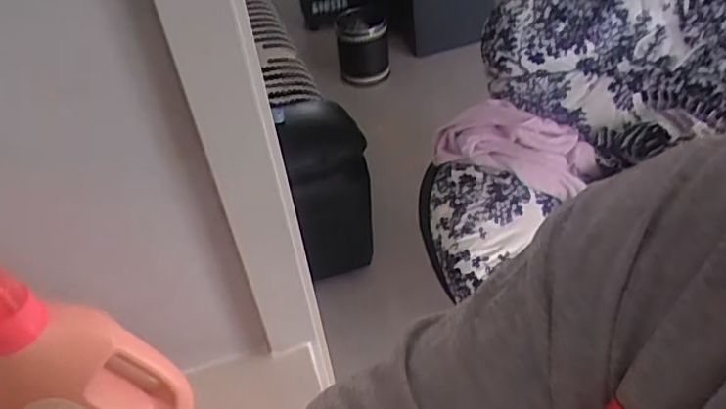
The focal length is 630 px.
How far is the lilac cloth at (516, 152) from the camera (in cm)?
146.4
